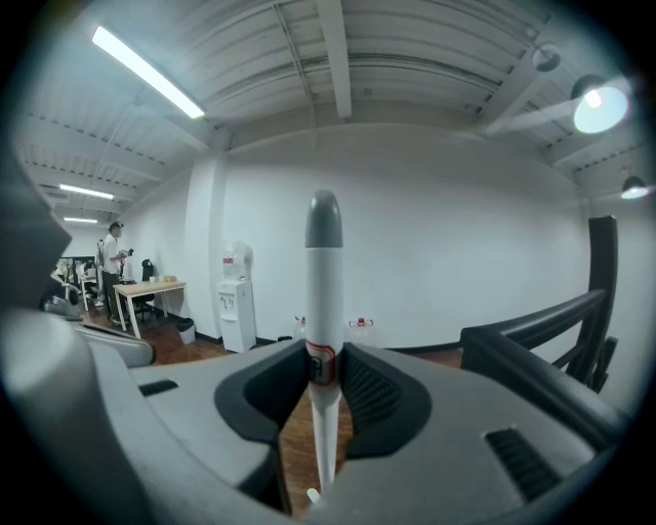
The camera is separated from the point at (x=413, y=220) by 1.45 meters.
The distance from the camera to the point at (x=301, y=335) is 1.42 meters.
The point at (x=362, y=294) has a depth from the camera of 1.56 meters.
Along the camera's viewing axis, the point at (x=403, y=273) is 1.48 meters out.
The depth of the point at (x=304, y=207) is 1.62 meters.
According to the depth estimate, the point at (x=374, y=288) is 1.53 meters from the camera.
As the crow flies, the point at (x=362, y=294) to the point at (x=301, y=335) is 0.74 meters.
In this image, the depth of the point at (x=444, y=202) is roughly 1.38 meters.
